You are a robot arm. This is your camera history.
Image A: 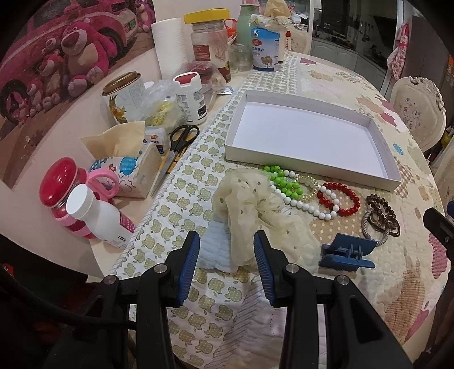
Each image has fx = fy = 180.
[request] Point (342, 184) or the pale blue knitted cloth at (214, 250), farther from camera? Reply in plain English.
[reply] point (342, 184)
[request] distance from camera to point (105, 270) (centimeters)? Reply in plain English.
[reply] Its depth is about 19.8 centimeters.
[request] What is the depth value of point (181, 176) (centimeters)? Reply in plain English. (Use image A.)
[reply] That's 27.1 centimeters.
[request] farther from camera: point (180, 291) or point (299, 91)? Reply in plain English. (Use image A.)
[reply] Point (299, 91), it's more distant.
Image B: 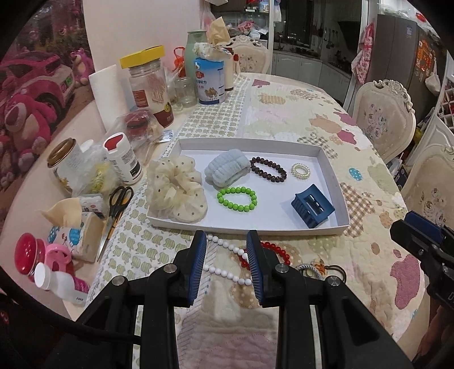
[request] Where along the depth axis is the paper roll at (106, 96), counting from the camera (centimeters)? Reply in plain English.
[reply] It's about 31.9 centimeters away.
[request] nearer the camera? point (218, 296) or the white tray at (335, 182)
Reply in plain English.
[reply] It's point (218, 296).
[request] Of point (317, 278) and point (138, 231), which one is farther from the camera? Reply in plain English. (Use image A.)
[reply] It's point (138, 231).
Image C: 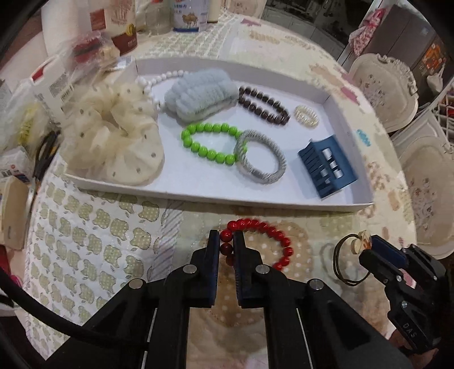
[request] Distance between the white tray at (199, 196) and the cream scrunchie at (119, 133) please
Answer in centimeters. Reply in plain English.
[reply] About 9.7 centimeters.
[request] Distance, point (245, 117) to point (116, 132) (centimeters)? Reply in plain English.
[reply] Close to 15.2 centimeters.
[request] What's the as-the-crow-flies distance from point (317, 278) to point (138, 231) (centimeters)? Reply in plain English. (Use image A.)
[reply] About 22.9 centimeters.
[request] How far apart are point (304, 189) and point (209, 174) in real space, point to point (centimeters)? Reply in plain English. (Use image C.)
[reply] Around 10.5 centimeters, point to point.
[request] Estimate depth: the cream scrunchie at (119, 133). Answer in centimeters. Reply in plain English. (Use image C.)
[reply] Depth: 13.2 centimeters.
